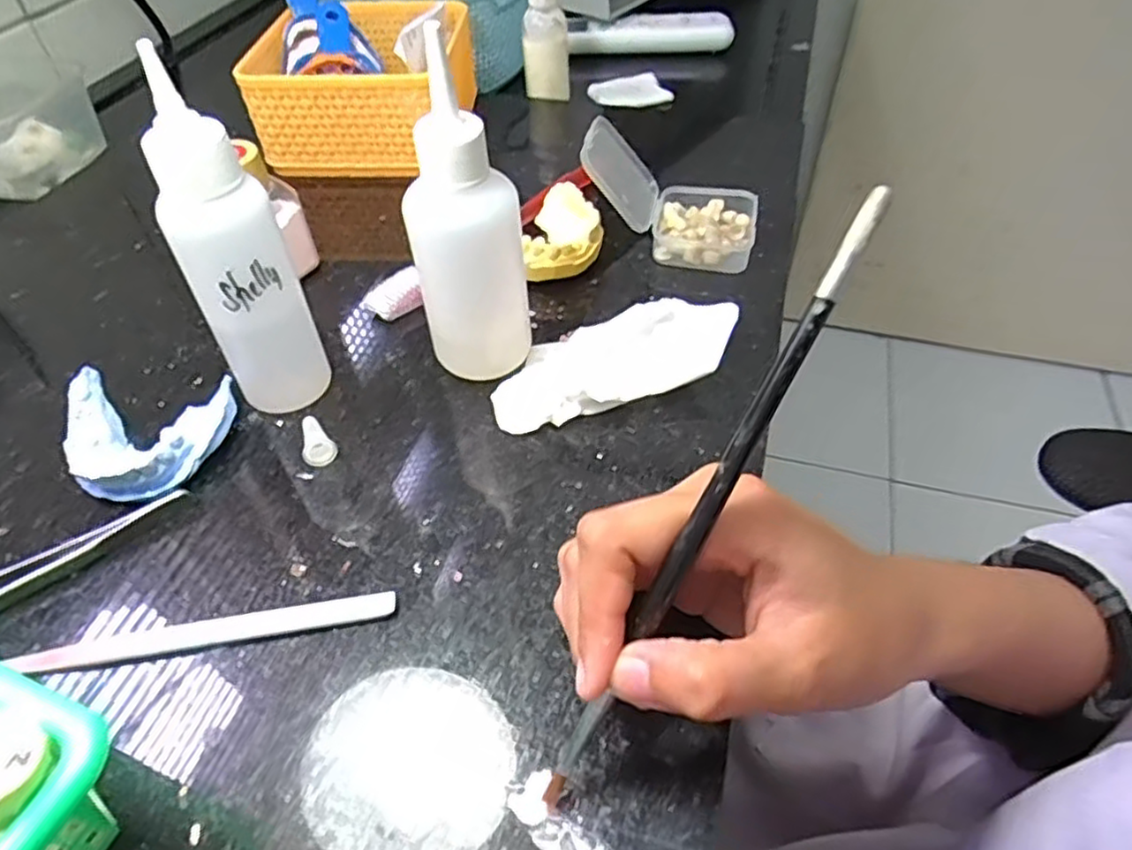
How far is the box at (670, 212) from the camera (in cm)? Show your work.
Edges: (579, 155), (754, 245)
Actual size parallel to the image plane: about 10.9 cm
Apparent size = sqrt((754 - 579)^2 + (245 - 155)^2) = 197 px
Focal length: about 700 px
Distance from the camera = focal length * actual size / apparent size = 700 * 10.9 / 197 = 38.7 cm
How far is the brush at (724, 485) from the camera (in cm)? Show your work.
Edges: (888, 184), (544, 801)
Actual size parallel to the image plane: about 18.8 cm
Apparent size = sqrt((888 - 544)^2 + (801 - 184)^2) = 706 px
Distance from the camera = focal length * actual size / apparent size = 700 * 18.8 / 706 = 18.6 cm
